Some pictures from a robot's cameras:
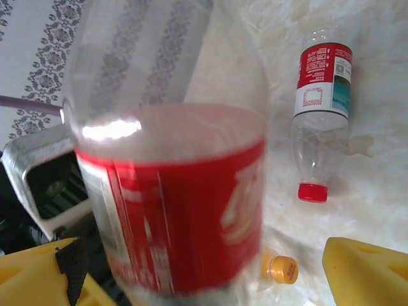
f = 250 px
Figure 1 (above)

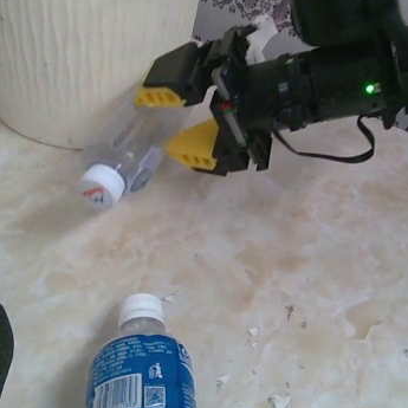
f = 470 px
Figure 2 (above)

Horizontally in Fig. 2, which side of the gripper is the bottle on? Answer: left
